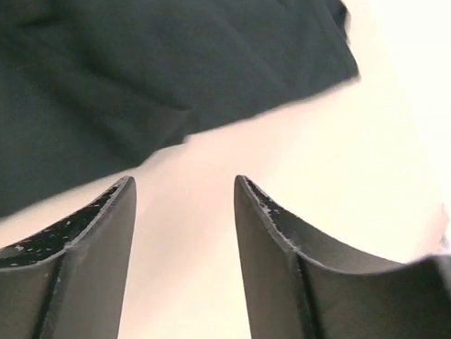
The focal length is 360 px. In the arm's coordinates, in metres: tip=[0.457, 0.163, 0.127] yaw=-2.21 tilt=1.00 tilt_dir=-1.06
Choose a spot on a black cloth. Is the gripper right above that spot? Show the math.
Black cloth: at (71, 41)
Going straight down, the gripper lands at: (98, 166)
Error right in the picture ~ -0.020 m
Error up in the picture ~ 0.079 m
Picture right, in the arm's axes = (cos(yaw), sin(yaw)) = (cos(-2.21), sin(-2.21)) = (-0.597, -0.803)
Picture up, in the arm's axes = (-sin(yaw), cos(yaw)) = (0.803, -0.597)
Move = error right * picture right + error up * picture up = -0.020 * (-0.597, -0.803) + 0.079 * (0.803, -0.597) = (0.075, -0.031) m
New position = tip + move = (0.457, 0.163) + (0.075, -0.031) = (0.532, 0.132) m
Distance to move = sqrt(0.075**2 + (-0.031)**2) = 0.081 m
Lined up (within 0.02 m)? 0.081 >= 0.02, so no
